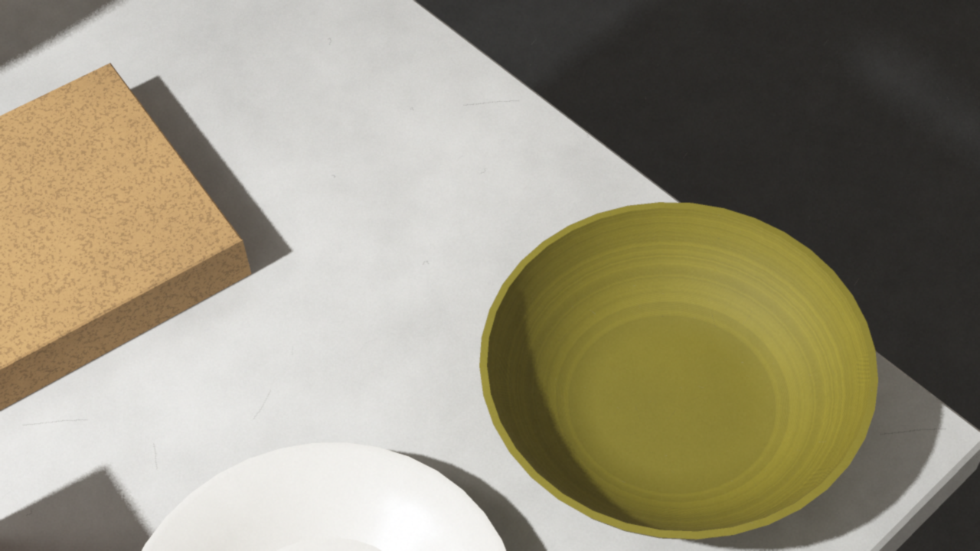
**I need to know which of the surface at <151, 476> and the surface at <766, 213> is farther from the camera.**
the surface at <766, 213>

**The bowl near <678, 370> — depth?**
approx. 655 mm

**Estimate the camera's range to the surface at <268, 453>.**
approx. 618 mm

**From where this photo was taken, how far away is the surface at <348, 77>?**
approx. 758 mm

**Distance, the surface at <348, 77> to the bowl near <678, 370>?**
approx. 223 mm

